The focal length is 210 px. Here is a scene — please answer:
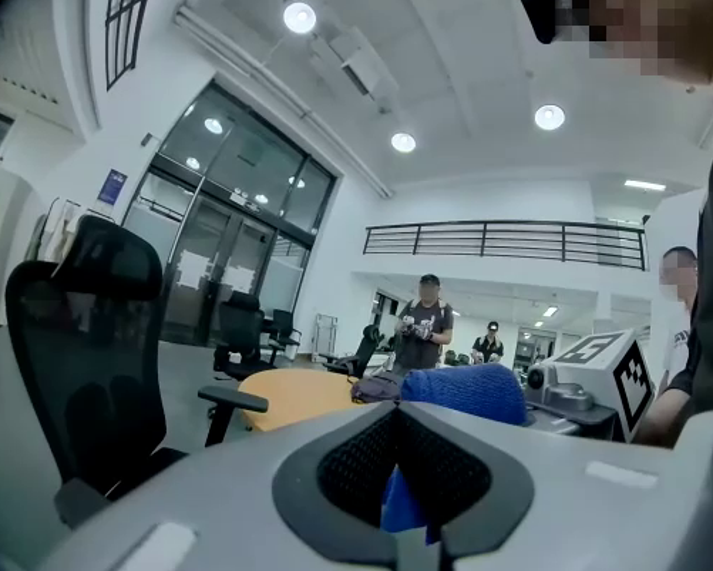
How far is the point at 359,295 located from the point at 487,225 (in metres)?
3.577

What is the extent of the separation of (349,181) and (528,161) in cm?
412.0

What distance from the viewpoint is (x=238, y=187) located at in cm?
373.1

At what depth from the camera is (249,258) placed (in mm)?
3979

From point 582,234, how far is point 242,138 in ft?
21.045

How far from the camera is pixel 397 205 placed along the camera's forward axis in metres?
5.418

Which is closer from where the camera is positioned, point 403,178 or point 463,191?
point 463,191

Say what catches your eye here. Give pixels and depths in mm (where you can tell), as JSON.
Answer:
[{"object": "armrest", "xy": [231, 399], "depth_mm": 615}, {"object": "chair", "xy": [86, 356]}]

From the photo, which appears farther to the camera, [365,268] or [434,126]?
[365,268]

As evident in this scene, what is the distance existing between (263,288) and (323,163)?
123.34 inches

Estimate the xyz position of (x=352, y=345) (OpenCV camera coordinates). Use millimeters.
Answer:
(-138, 1615, 5725)

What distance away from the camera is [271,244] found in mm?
4242

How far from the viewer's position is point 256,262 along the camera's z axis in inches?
160.87

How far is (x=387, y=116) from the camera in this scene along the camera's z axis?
153.92 inches

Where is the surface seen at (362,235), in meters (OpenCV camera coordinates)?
(0.135, -1.322, 5.674)

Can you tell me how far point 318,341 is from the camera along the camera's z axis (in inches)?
193.21

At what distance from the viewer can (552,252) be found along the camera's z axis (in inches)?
109.60

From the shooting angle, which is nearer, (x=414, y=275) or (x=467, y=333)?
(x=414, y=275)
